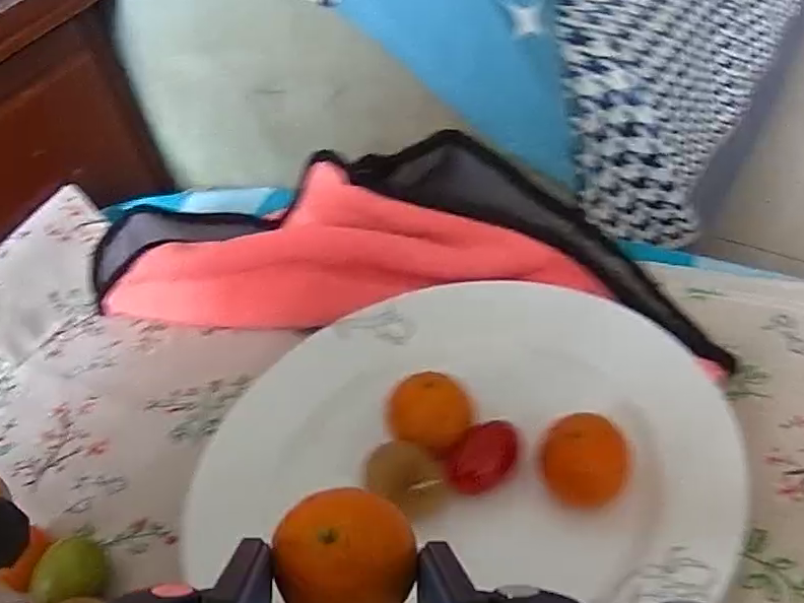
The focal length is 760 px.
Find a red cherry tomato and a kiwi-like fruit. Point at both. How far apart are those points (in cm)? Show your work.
Red cherry tomato: pixel (483, 457), depth ~ 25.9 cm
Kiwi-like fruit: pixel (404, 475), depth ~ 25.3 cm
Offset across the image ~ 2.9 cm
Depth offset = 25.9 - 25.3 = 0.6 cm
Distance = sqrt(offset across the image**2 + depth offset**2) = sqrt(2.9**2 + 0.6**2) = 3.0 cm
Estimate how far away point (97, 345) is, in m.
0.41
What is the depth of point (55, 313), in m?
0.45
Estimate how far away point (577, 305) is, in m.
0.30
